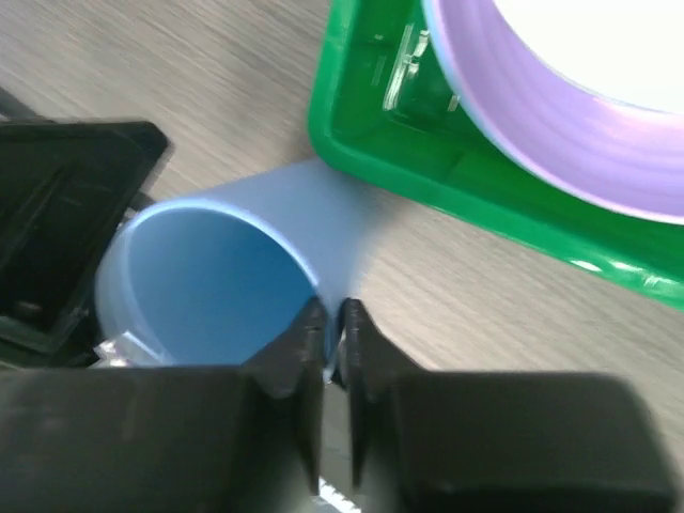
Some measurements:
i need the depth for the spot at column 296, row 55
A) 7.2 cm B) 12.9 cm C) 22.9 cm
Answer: C
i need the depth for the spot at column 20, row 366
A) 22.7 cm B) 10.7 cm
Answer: B
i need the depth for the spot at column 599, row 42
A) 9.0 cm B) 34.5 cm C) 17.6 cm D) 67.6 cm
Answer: A
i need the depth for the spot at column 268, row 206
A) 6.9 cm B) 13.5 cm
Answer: B
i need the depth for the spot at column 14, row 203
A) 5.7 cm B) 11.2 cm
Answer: B
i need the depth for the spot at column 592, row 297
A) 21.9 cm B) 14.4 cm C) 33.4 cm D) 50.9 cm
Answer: A
